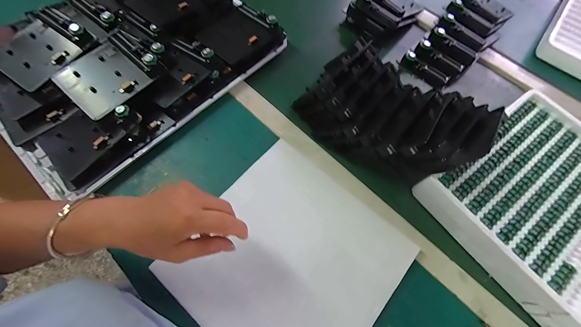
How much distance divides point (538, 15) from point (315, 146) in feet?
2.210

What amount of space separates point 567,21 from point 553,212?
19.48 inches

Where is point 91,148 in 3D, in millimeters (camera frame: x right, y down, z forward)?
(-293, -22, 393)

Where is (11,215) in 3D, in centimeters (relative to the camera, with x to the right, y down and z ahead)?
(-29.6, 5.6, 28.3)

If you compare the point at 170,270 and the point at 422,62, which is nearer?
the point at 170,270

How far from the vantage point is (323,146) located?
0.475 metres

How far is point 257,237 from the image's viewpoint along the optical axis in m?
0.418

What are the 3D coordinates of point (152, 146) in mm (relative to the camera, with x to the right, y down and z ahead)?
(-222, -28, 429)

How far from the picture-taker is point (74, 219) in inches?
10.31

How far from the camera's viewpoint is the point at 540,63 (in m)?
0.592

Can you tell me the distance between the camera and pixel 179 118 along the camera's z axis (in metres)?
0.441

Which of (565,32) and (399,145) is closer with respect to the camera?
(399,145)

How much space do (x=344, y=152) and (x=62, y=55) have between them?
47.1 cm

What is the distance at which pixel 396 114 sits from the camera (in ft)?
1.317

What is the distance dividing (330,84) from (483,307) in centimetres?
38.2

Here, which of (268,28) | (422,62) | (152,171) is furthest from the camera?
(422,62)

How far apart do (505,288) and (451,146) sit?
22.0cm

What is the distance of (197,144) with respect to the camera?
453 millimetres

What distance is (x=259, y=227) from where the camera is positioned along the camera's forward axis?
0.420 m

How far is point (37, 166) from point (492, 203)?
671 mm

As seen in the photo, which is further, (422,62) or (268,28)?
(422,62)

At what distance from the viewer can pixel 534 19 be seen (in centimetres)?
65.2

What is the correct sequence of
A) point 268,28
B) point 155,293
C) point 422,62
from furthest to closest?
point 422,62 > point 268,28 > point 155,293
